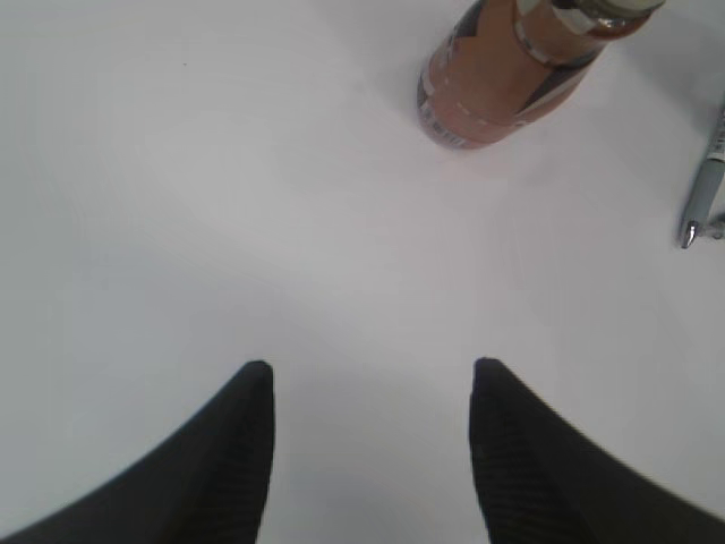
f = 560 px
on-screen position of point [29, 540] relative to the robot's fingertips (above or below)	Below
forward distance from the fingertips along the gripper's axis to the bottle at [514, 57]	4.6 in
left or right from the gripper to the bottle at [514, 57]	Right
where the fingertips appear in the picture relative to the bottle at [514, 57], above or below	Below
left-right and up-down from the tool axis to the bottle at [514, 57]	Right 2.1 in and up 2.6 in
